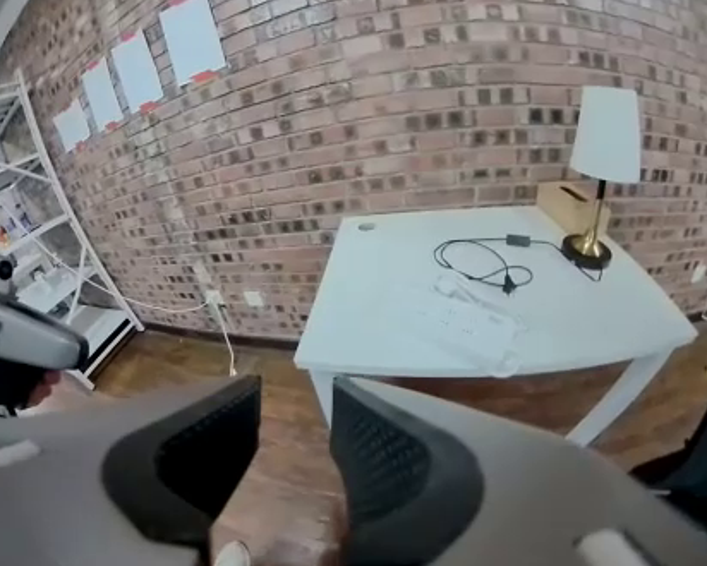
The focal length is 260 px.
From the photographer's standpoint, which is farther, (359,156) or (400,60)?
(359,156)

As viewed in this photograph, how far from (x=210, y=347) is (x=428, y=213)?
1.424 m

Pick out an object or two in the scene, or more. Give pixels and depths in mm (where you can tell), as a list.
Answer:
- white table [405,314]: 497 mm
- lamp [603,156]
- white power strip [465,323]: 426 mm

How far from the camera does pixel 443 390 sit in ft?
3.762

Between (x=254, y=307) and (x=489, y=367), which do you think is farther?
(x=254, y=307)

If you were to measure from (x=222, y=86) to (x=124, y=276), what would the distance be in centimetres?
139.7

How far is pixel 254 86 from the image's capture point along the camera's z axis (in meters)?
0.636

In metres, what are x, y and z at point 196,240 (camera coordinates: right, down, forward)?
(-0.716, -0.184, 1.034)

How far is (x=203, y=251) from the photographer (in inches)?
41.86

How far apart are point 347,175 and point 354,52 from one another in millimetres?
381

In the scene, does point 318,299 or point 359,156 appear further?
point 359,156

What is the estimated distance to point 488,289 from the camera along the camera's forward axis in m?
0.524

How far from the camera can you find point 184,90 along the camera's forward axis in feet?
2.068

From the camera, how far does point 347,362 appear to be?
0.427m

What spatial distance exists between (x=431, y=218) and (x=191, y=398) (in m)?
0.829

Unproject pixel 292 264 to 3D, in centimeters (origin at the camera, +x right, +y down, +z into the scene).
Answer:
(-25.2, -7.3, 105.5)

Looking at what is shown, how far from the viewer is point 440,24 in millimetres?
510

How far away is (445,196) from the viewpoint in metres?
0.823
